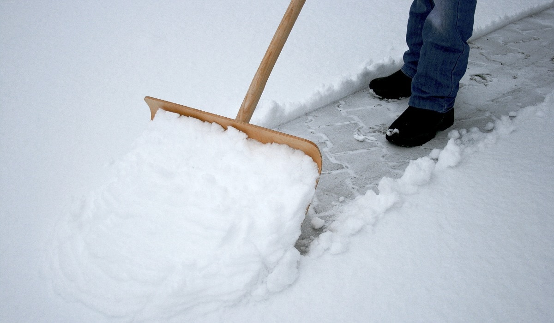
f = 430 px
Could you estimate how far the wooden shovel blade at (240, 126) is from the camera (m)? Number only. Answer: 1.21
Length of the wooden shovel blade at (240, 126) (longest side) (m)? Number only. Answer: 0.52
Where along the depth axis is the black boot at (418, 126), counting from the camera (m)? Number only. Answer: 1.50
